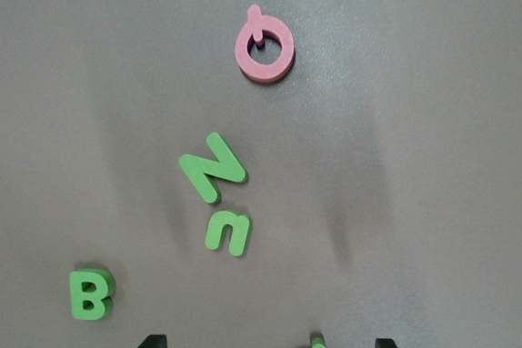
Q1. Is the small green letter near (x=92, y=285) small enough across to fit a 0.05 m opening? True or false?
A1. True.

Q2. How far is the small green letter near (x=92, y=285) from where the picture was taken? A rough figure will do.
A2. 0.22 m.

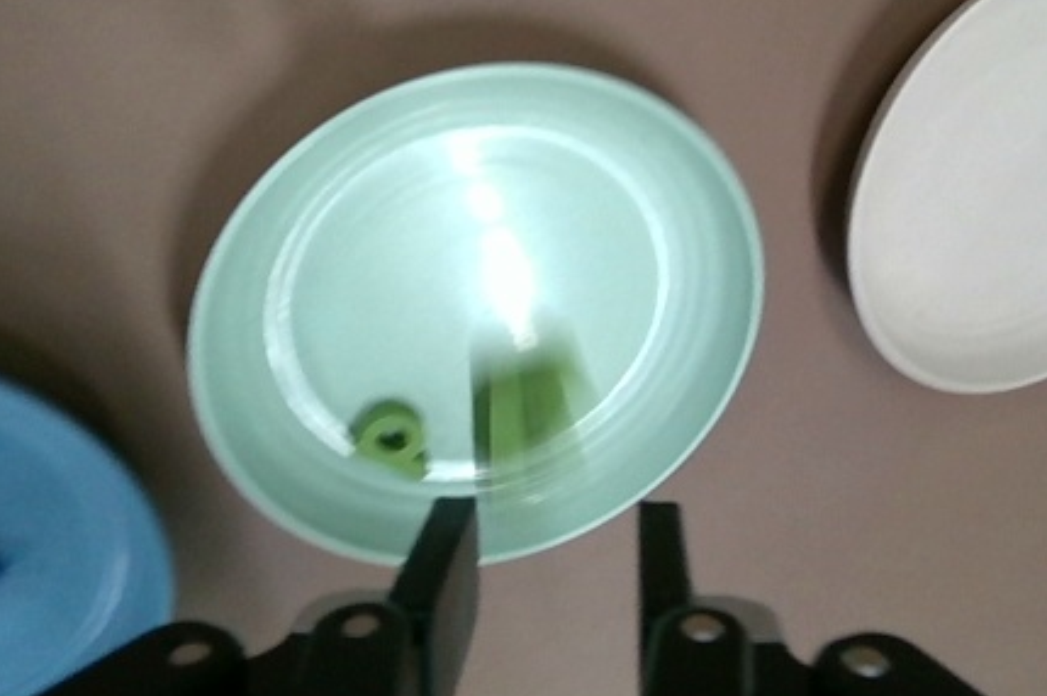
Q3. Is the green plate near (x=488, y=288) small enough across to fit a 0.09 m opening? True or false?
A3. False.

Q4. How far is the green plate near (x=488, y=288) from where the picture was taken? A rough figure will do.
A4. 0.34 m.

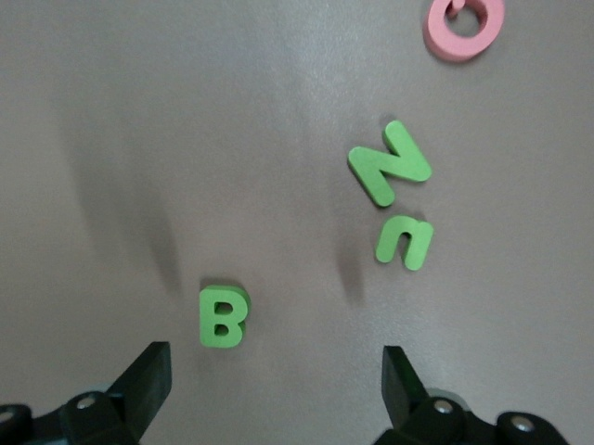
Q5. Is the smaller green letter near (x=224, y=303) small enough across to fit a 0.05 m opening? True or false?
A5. True.

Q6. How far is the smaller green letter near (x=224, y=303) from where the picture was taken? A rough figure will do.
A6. 0.19 m.

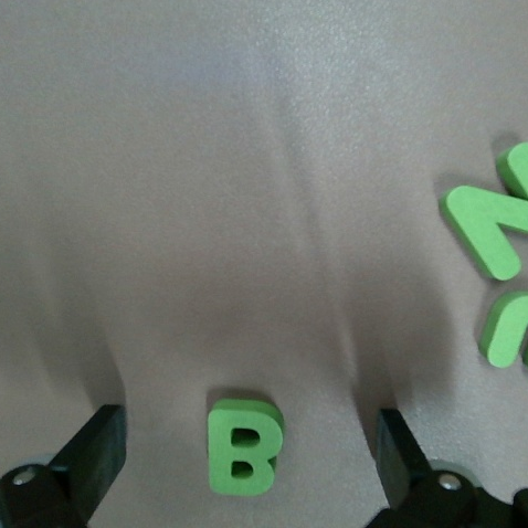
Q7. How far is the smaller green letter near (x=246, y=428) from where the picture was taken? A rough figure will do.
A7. 0.15 m.

